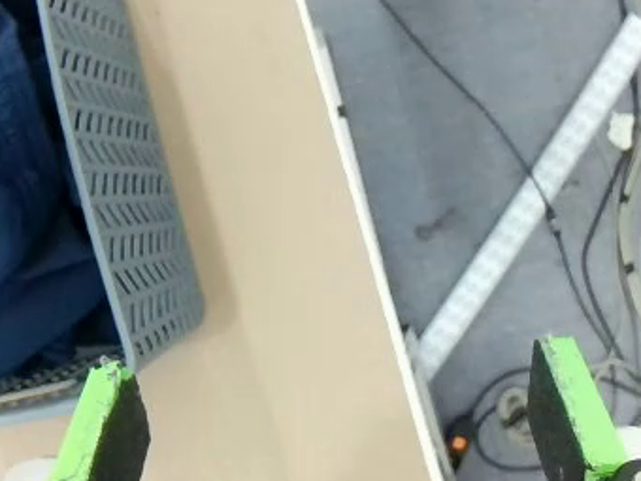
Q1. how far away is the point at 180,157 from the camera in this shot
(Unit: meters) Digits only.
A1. 0.44

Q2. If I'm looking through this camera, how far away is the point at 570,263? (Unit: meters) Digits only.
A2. 1.23

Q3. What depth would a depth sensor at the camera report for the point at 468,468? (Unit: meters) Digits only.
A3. 1.30

